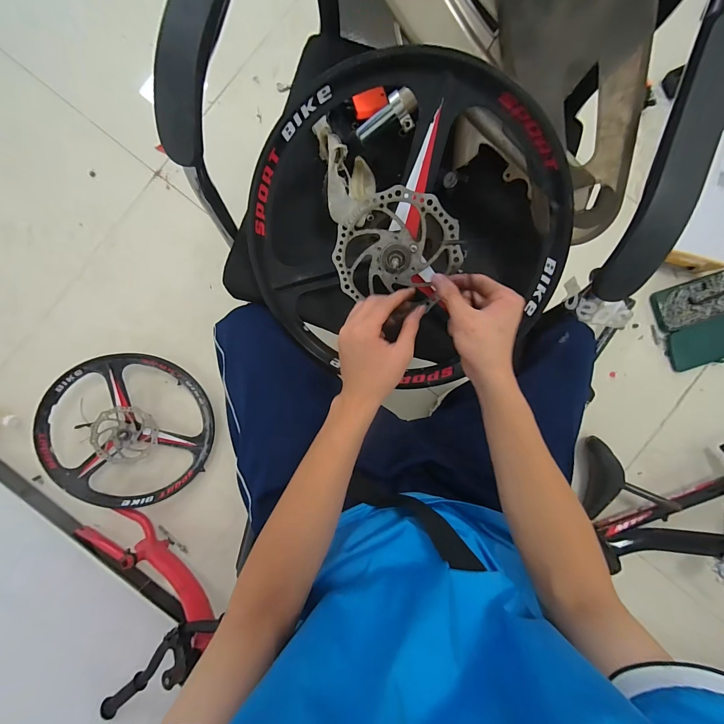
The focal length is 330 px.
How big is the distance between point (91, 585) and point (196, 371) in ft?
1.841

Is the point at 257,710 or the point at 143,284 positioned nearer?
the point at 257,710

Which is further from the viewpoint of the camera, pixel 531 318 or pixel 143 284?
pixel 143 284

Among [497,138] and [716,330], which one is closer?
[497,138]

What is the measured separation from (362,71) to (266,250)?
236 mm

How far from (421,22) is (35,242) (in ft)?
3.793

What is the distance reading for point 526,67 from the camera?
1.184 feet

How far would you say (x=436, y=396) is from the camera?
0.959 m

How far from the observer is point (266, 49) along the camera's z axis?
37.60 inches

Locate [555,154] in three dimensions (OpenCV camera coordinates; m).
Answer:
(0.215, -0.231, 0.373)

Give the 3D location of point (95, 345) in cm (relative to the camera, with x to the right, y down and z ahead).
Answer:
(-81.1, -4.9, 102.0)

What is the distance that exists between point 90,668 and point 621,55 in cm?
140.1

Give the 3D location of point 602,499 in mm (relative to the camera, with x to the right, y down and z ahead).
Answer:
(653, 374, 910)

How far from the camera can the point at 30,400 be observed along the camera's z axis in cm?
97.5

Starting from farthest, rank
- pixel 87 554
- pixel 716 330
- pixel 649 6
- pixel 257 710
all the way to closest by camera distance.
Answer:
1. pixel 716 330
2. pixel 87 554
3. pixel 649 6
4. pixel 257 710

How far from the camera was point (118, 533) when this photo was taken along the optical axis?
0.972m

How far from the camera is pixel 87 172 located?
3.211 ft

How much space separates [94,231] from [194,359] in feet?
1.579

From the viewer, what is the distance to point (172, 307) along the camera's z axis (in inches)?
37.14

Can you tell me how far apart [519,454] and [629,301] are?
82.2 centimetres

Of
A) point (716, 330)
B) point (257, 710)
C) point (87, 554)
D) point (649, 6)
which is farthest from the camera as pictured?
point (716, 330)

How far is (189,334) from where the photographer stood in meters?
0.972

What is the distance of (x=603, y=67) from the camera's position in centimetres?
36.1
